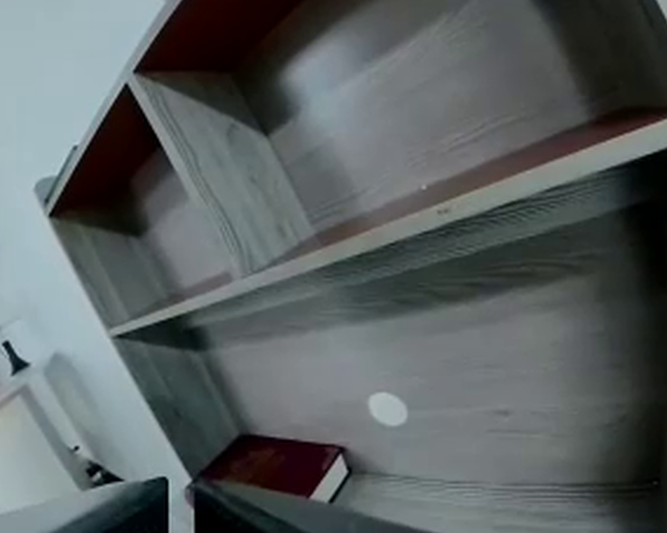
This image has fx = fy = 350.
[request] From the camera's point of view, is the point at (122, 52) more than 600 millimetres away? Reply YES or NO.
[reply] NO
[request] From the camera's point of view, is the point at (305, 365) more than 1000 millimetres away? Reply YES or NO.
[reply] NO
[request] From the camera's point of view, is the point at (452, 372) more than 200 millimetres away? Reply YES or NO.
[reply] YES
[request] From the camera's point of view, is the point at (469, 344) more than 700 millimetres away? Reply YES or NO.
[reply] NO
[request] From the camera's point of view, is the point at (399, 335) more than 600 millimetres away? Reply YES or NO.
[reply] NO
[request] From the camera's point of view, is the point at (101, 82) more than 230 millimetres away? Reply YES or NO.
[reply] YES
